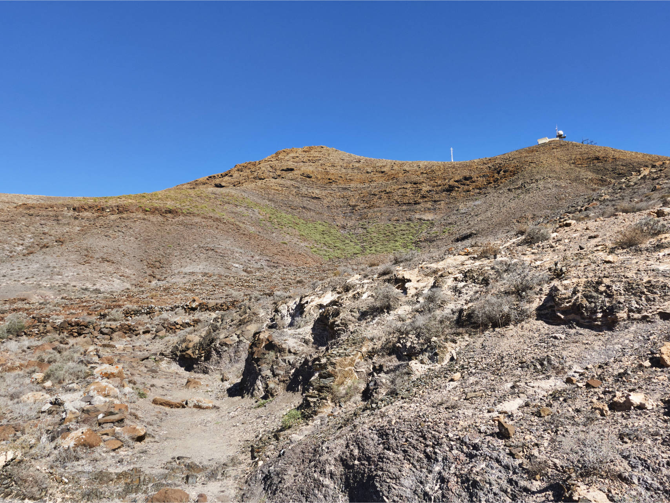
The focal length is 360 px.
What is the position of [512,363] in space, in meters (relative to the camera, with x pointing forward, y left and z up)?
(4.95, -2.48, -1.56)

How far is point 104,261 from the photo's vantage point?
22.3m

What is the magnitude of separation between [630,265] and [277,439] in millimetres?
6561

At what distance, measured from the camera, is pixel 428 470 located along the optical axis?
3.79 metres

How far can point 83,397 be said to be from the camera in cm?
690

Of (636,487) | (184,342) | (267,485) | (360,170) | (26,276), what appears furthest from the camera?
(360,170)

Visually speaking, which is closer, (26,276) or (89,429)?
(89,429)

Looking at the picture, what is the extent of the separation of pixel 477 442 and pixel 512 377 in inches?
49.5

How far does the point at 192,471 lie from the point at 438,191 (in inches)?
1597

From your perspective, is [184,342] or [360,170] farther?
[360,170]

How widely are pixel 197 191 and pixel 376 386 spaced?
37.3 metres

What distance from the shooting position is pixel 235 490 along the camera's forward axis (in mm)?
4941

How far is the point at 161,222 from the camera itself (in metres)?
29.2

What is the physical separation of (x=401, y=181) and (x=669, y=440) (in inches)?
1812

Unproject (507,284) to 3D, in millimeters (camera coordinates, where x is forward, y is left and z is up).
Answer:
(6908, -3379, -644)

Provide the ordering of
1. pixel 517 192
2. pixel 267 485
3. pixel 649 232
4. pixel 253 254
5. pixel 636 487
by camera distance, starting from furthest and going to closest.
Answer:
pixel 517 192, pixel 253 254, pixel 649 232, pixel 267 485, pixel 636 487

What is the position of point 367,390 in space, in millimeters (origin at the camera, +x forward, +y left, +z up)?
(5952, -548, -2297)

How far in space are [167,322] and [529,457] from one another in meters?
13.3

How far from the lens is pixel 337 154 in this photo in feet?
200

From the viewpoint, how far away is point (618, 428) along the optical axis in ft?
10.8

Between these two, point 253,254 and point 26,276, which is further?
point 253,254

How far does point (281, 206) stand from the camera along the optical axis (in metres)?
41.1

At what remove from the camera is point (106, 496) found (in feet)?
15.6
